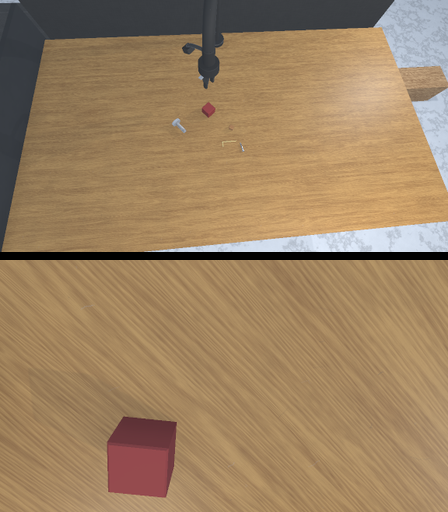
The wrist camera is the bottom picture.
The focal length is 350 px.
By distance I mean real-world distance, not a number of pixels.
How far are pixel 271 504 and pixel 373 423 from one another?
0.366ft

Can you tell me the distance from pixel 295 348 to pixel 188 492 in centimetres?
15.4

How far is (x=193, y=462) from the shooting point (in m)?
0.289

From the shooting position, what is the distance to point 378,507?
0.994 ft

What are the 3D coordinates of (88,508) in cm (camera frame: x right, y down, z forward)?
(-12.2, 11.0, 30.9)

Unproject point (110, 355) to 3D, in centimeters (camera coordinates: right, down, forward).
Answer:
(-8.4, -2.3, 25.7)

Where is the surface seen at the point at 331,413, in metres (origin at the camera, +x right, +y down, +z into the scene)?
(0.084, 0.022, 0.271)

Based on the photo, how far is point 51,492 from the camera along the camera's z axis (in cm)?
30.3

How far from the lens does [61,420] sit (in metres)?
0.277

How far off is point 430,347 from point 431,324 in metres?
0.017

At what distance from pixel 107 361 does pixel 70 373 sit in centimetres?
3.1

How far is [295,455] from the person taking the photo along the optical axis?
285 mm

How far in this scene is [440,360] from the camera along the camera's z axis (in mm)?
254

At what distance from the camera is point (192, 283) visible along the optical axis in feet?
0.778

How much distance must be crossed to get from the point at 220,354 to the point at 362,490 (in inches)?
6.74

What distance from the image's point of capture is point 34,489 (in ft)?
0.991

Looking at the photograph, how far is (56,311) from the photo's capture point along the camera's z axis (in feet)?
0.805
